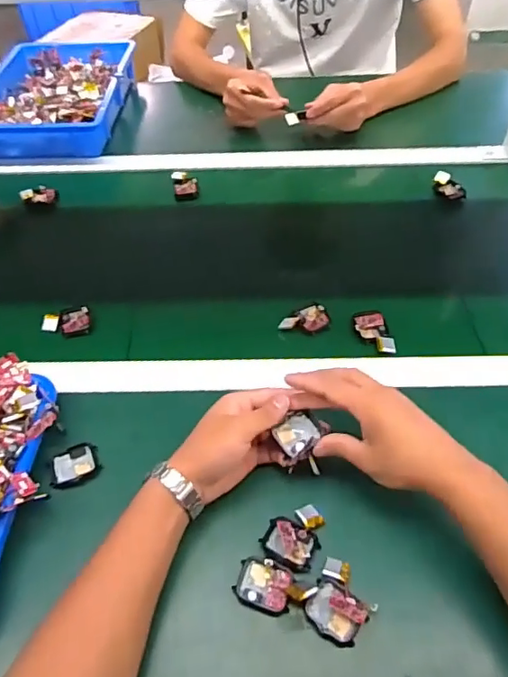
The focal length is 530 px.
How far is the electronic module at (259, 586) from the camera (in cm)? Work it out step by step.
Edges: (232, 586), (287, 606)
Real span ≈ 4.9 cm
Span in pixels = √((287 − 232)² + (606 − 586)²) = 59 px
Distance from the camera = focal length × real span ÷ span in pixels = 530 × 4.9 ÷ 59 = 44.0 cm
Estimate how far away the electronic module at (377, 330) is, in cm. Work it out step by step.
Edges: (366, 312), (385, 354)
Real span ≈ 5.5 cm
Span in pixels = √((385 − 366)² + (354 − 312)²) = 46 px
Distance from the camera = focal length × real span ÷ span in pixels = 530 × 5.5 ÷ 46 = 63.4 cm
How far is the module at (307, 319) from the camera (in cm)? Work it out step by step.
Edges: (278, 330), (325, 308)
Real span ≈ 6.2 cm
Span in pixels = √((325 − 278)² + (330 − 308)²) = 52 px
Distance from the camera = focal length × real span ÷ span in pixels = 530 × 6.2 ÷ 52 = 63.2 cm
